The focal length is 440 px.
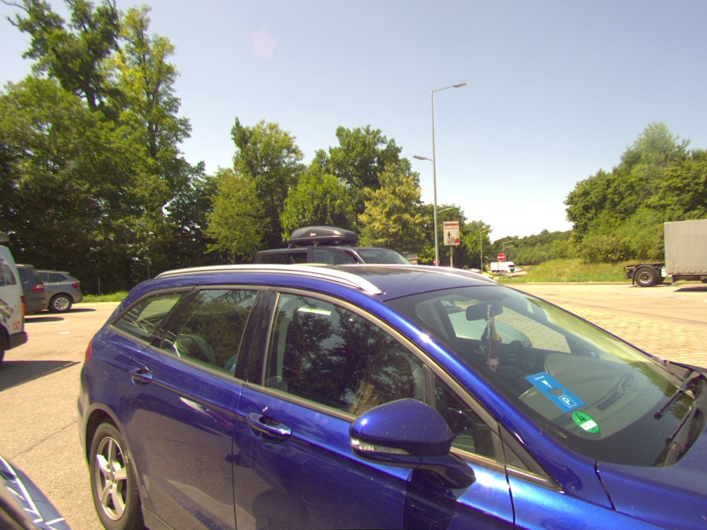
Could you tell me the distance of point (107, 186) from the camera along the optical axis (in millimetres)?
25983

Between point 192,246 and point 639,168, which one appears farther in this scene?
point 639,168

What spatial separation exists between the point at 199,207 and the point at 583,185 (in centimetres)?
3919

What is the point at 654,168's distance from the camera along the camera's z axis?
42.3 m

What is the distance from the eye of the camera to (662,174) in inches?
1618

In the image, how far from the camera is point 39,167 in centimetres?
2781

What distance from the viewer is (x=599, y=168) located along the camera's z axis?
47000 millimetres

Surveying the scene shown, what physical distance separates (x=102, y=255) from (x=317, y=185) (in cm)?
1659

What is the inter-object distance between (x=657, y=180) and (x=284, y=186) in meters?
37.0

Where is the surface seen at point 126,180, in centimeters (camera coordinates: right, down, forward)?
(-1472, -535, 2917)

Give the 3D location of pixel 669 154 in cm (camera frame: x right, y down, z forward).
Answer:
(3006, -1017, 4085)

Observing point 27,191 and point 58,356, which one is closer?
point 58,356

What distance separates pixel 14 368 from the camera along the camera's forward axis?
23.2 ft

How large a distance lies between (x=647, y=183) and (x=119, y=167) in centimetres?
5067

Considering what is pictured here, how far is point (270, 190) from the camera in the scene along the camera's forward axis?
50516 millimetres

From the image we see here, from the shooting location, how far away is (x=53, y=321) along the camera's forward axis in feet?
45.9

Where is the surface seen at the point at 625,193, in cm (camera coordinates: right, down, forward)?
(2826, -722, 4486)

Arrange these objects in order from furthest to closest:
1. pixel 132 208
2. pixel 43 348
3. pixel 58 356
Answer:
1. pixel 132 208
2. pixel 43 348
3. pixel 58 356

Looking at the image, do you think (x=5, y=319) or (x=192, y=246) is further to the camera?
(x=192, y=246)

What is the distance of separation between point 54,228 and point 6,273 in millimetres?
20547

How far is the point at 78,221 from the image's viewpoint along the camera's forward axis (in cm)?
2488

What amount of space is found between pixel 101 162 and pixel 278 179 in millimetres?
20919

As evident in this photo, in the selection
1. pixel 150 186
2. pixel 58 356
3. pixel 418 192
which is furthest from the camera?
pixel 150 186
